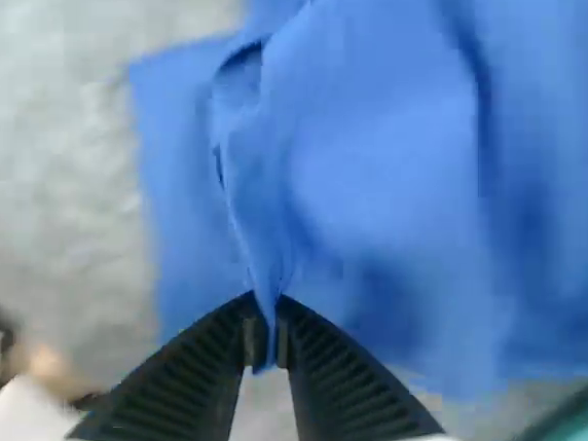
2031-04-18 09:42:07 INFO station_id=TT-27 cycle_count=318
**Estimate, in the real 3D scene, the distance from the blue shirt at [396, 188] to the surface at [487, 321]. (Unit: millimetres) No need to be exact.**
57

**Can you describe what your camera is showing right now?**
I see a blurry close-up of blue cloth on a speckled grey surface, with part of the cloth pinched between my black ribbed gripper fingers.

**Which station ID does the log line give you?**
The station ID is TT-27.

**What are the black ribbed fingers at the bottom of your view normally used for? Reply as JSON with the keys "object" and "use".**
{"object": "black ribbed gripper fingers", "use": "gripping and holding things"}

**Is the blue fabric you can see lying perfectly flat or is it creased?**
Creased

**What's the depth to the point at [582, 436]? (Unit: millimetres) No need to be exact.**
157

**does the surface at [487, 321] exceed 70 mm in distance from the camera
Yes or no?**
yes

